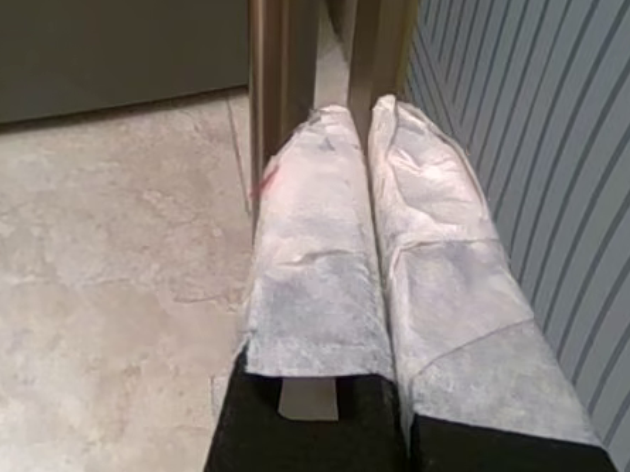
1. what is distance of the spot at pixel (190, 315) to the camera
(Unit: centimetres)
The camera is 81.4 cm from the spot at pixel (190, 315).
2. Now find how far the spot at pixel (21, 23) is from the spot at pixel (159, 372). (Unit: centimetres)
Looks like 33.0 cm.
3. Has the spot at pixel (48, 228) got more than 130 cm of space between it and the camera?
No.
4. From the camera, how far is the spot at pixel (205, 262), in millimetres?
Looks like 846 mm.
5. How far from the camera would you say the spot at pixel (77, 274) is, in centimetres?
It's about 83.0 cm away.
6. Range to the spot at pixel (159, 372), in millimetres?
That's 783 mm.
